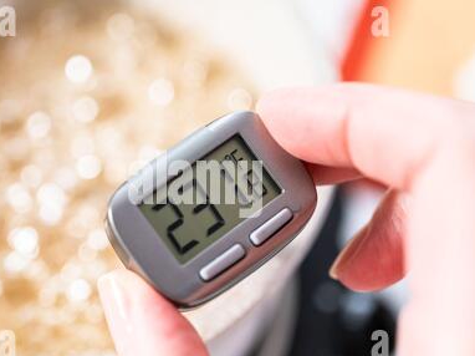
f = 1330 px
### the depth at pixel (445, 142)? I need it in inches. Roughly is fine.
Roughly 10 inches

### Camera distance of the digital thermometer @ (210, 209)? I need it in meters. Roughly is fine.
Roughly 0.28 meters

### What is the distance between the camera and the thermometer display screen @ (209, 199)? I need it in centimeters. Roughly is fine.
Roughly 28 centimeters

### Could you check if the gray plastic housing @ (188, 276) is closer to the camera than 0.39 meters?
Yep

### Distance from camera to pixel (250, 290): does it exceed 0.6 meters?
Nope

